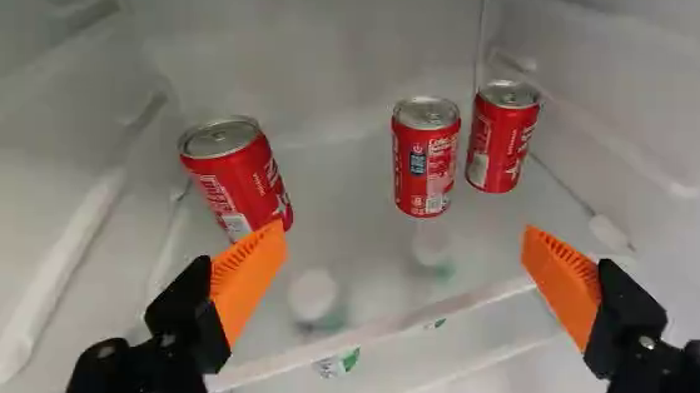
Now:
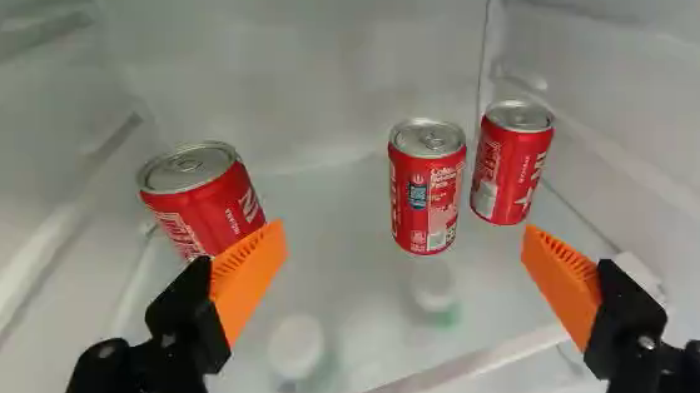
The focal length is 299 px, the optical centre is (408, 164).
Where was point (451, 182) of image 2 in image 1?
[447, 151]
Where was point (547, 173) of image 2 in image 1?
[533, 145]
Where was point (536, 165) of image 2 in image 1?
[523, 138]
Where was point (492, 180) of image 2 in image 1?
[484, 152]
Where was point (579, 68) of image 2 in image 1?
[564, 50]
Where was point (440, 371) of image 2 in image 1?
[436, 308]
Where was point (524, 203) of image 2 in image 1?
[512, 173]
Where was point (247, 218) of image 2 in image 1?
[270, 182]
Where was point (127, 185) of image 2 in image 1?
[162, 155]
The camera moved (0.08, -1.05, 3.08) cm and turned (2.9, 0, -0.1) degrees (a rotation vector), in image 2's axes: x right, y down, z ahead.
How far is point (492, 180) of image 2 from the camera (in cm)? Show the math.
Match in image 1: (484, 152)
Lens distortion: small
Without the rotation = (484, 152) rotated by (-2.9, 0, 0.1) degrees = (484, 167)
Shift in y = 167 - 180 = -13 px
Pixels from centre = 167 - 164 = 3 px
Depth = (focal length × move down - pixels from centre × move ahead) / shift = (299 × (-1.05) - 3 × 3.08) / (-13) = (-313.95 - 9.24) / (-13) = -323.19 / (-13) = 24.9 cm
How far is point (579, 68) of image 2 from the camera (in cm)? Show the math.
Match in image 1: (564, 50)
Lens distortion: small
Without the rotation = (564, 50) rotated by (-2.9, 0, 0.1) degrees = (561, 67)
Shift in x = 561 - 579 = -18 px
Pixels from centre = 561 - 408 = 153 px
Depth = (focal length × move right - pixels from centre × move ahead) / shift = (299 × 0.08 - 153 × 3.08) / (-18) = (23.92 - 471.24) / (-18) = -447.32 / (-18) = 24.9 cm
